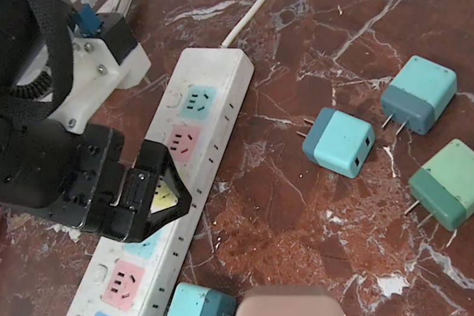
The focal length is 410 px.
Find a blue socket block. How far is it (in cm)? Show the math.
Position in the image: (339, 140)
Edges: (311, 127), (367, 156)
Size in pixels = sqrt((367 - 311)^2 + (156 - 127)^2) = 63 px
Actual size: about 5.1 cm
Distance = focal length * actual size / size in pixels = 410 * 5.1 / 63 = 33.2 cm
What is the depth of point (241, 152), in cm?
39.4
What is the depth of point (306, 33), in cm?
42.4
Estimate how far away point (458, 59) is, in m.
0.34
